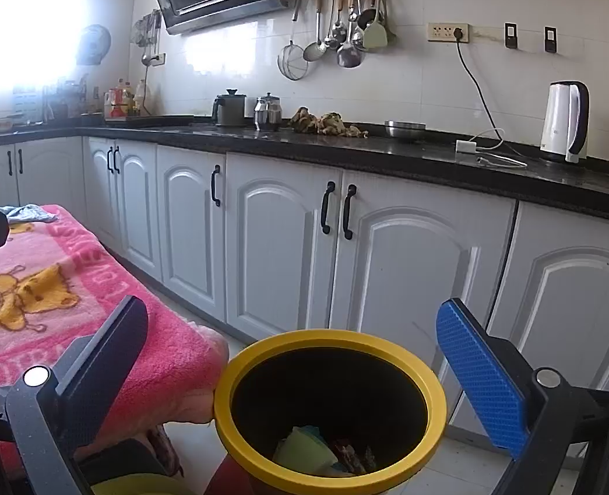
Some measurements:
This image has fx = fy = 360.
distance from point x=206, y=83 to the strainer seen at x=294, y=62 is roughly 63.5 cm
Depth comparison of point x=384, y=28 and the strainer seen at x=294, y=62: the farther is the strainer seen at x=294, y=62.
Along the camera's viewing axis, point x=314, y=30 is 130.0 cm out.
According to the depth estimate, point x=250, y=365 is 44.9 cm from the camera.
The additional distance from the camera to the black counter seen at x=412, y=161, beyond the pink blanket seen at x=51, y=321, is 30.8 cm.
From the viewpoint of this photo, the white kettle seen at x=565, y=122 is 73.6 cm away.
